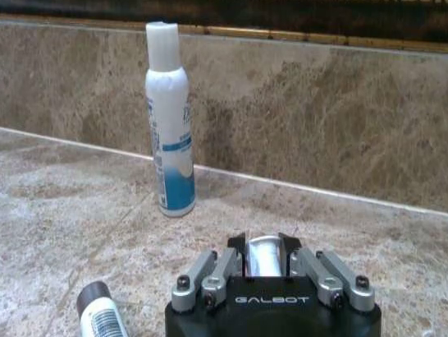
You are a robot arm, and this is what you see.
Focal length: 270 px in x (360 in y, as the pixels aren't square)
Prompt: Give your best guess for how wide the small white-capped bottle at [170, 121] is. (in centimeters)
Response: Around 3.6 centimeters across.

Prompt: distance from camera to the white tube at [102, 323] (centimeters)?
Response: Maybe 16.6 centimeters.

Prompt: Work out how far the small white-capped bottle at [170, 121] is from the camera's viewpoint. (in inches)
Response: 9.5 inches from the camera.

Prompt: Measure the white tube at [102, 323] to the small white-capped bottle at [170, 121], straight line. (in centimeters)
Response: 12.9 centimeters

